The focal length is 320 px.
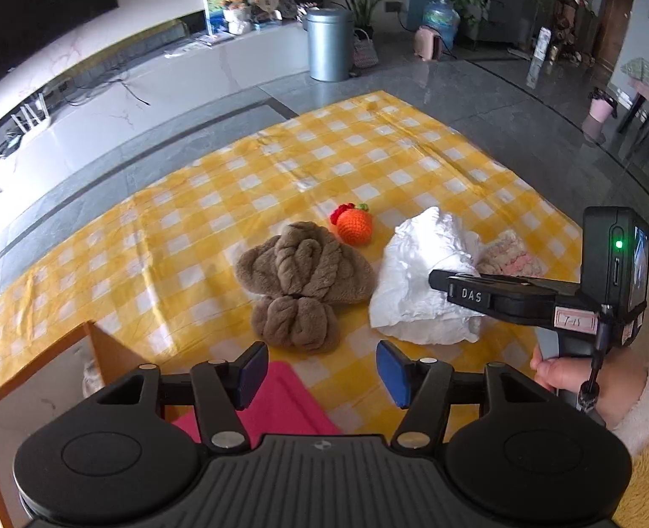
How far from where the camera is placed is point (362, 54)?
1.49m

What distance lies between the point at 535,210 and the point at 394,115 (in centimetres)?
29.9

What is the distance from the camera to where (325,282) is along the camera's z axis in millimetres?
285

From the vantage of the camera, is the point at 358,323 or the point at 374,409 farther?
the point at 358,323

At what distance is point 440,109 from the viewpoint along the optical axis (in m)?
1.31

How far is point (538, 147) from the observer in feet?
3.91

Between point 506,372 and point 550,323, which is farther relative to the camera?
point 550,323

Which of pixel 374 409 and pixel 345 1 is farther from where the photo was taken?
pixel 345 1

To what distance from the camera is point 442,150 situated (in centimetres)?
46.5

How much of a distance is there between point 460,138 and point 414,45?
1.82m

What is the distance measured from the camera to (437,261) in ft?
0.89

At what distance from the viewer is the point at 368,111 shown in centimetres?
53.1

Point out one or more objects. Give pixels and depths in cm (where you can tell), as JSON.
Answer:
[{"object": "open cardboard box", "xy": [57, 371]}, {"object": "brown knotted plush towel", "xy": [304, 282], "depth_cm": 28.6}, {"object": "pink lid", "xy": [278, 407], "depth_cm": 15.9}, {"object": "orange crocheted fruit", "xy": [354, 226], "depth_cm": 33.6}]

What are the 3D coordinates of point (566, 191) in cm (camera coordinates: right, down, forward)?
(102.9, -31.6, 103.0)

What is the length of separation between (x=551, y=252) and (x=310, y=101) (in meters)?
1.29

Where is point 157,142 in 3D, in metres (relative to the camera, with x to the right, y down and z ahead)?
(-0.751, -0.555, 1.214)

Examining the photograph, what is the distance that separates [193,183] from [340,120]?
268 mm

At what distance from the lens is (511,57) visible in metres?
2.03
